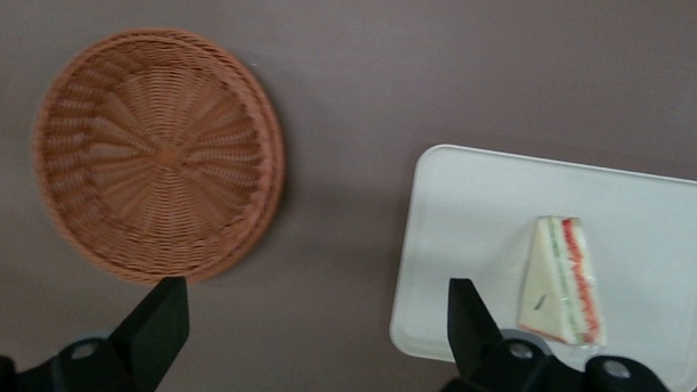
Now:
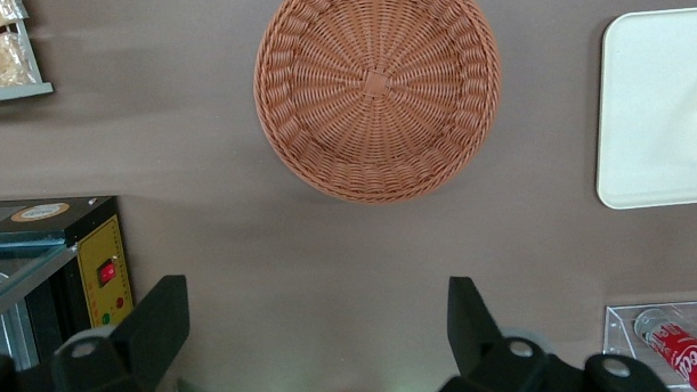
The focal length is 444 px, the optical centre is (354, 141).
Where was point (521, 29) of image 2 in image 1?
[335, 134]
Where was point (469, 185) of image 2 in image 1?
[255, 286]
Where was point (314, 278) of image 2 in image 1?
hidden
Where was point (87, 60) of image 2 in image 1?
out of view
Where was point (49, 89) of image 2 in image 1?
out of view
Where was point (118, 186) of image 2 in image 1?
out of view
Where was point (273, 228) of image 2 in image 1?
[42, 281]
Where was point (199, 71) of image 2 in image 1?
[6, 101]
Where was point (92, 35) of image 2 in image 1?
out of view
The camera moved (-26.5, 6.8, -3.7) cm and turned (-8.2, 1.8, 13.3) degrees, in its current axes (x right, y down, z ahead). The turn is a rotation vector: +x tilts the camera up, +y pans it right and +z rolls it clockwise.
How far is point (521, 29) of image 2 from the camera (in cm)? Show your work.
In image 1: (335, 134)
Lens distortion: small
Corrected for the turn = (335, 134) rotated by (8.2, -1.8, -13.3) degrees = (312, 77)
Disparity in x = 312 - 521 = -209 px
Pixels from centre = 312 - 354 = -42 px
Depth = (focal length * move right - pixels from centre * move ahead) / disparity = (444 * (-26.5) - (-42) * (-3.7)) / (-209) = (-11766 - 155.4) / (-209) = -11921.4 / (-209) = 57.0 cm
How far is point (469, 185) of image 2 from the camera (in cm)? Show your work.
In image 1: (255, 286)
Lens distortion: small
Corrected for the turn = (255, 286) rotated by (8.2, -1.8, -13.3) degrees = (272, 239)
Disparity in x = 272 - 469 = -197 px
Pixels from centre = 272 - 354 = -82 px
Depth = (focal length * move right - pixels from centre * move ahead) / disparity = (444 * (-26.5) - (-82) * (-3.7)) / (-197) = (-11766 - 303.4) / (-197) = -12069.4 / (-197) = 61.3 cm
